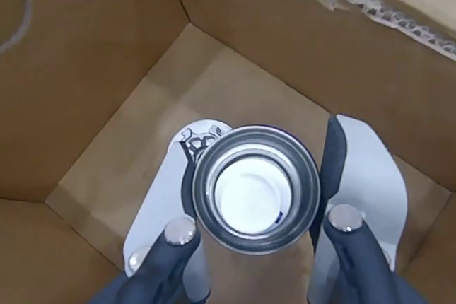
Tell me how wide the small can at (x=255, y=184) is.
0.039 metres.

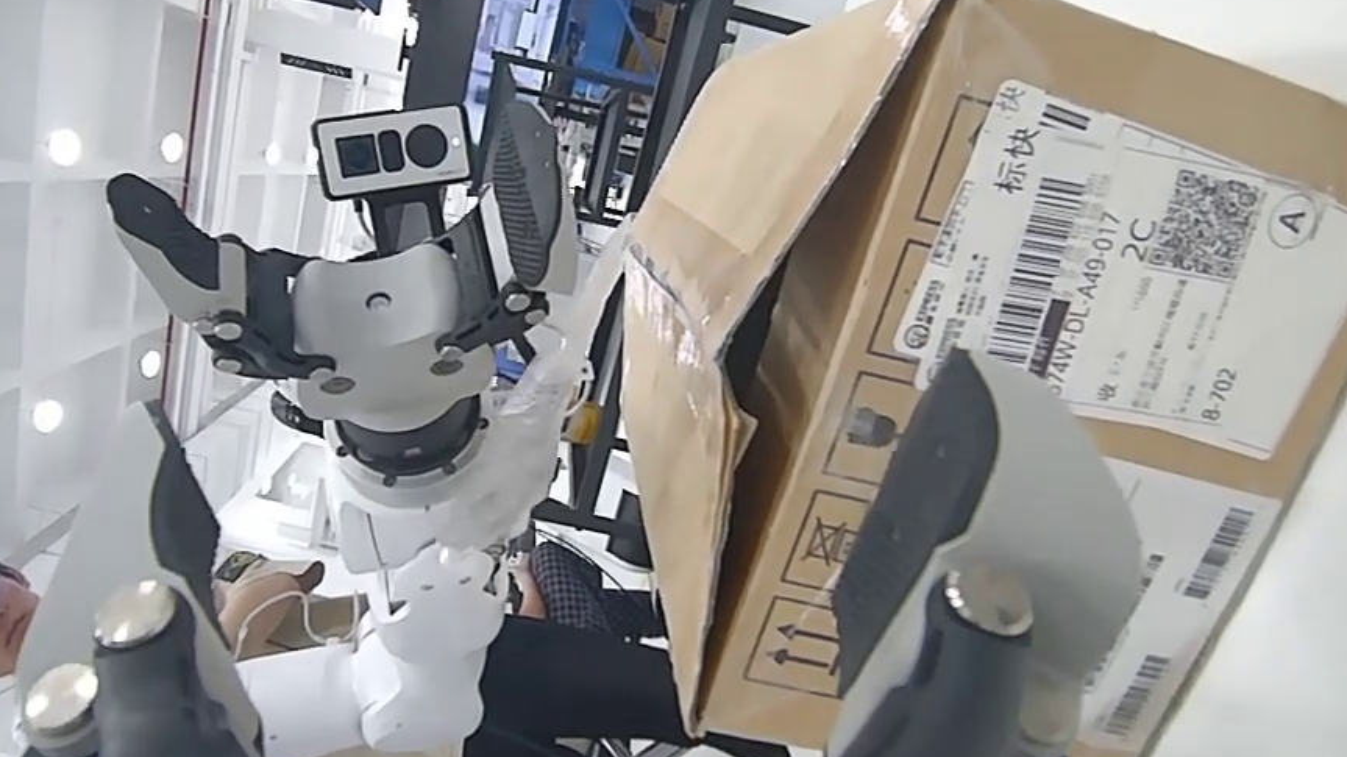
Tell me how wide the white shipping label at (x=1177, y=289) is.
0.079 metres.

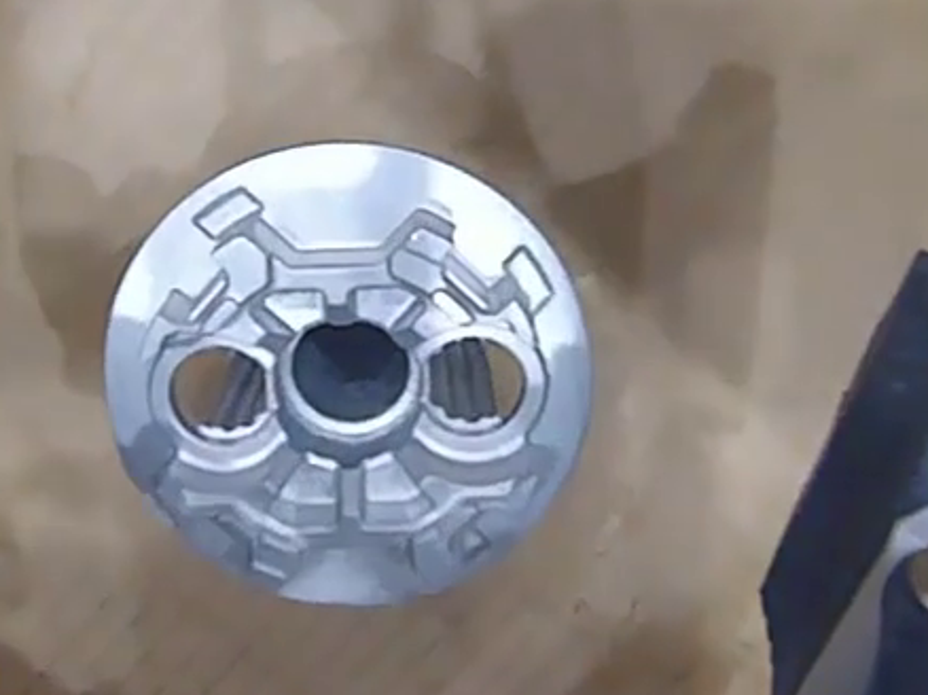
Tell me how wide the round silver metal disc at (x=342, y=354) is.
0.055 metres.

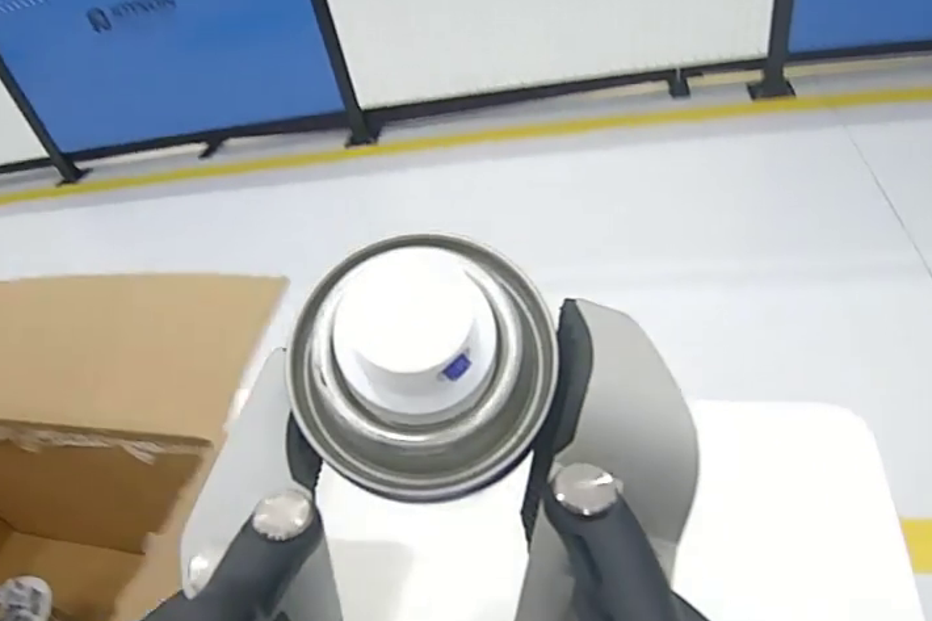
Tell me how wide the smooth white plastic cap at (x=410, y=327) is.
0.024 metres.

